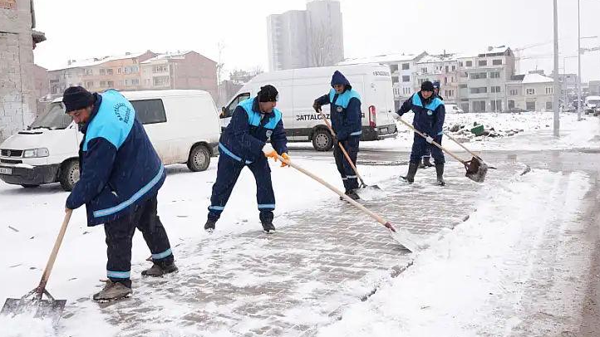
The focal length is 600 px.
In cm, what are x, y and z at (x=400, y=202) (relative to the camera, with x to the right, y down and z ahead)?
(149, 50, 888)

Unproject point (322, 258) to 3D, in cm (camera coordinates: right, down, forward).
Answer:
(22, 88, 583)

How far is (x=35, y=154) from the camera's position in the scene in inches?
416

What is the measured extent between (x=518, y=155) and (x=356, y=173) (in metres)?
8.60

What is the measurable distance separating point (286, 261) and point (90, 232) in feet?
9.87

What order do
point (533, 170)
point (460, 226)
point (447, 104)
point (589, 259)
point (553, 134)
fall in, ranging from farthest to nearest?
point (447, 104), point (553, 134), point (533, 170), point (460, 226), point (589, 259)

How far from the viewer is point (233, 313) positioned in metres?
4.35

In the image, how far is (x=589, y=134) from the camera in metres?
25.4

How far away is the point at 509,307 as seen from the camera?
453 cm

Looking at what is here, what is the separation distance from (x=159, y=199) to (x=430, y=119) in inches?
190

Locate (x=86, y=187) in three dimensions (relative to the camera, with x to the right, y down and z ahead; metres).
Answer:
(-1.62, 0.14, 4.46)

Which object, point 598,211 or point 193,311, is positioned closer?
point 193,311

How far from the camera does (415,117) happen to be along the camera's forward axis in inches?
418

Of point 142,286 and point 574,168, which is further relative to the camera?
point 574,168

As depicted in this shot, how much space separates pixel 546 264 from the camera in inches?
223

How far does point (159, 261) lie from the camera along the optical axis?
210 inches

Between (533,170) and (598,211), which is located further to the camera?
(533,170)

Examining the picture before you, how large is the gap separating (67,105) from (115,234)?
1.09 m

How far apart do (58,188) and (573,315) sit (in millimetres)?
9724

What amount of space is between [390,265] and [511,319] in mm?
1395

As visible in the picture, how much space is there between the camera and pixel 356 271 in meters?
5.32

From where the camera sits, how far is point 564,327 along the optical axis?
418 centimetres

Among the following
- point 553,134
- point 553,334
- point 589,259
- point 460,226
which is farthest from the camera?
point 553,134
